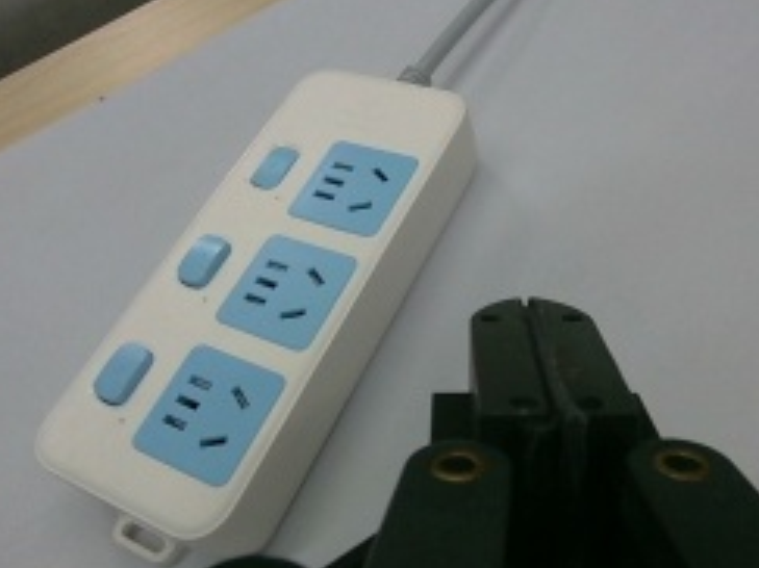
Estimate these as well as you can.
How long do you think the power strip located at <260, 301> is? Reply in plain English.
Best guess, 0.175 m.

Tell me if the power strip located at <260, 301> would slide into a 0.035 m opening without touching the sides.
no

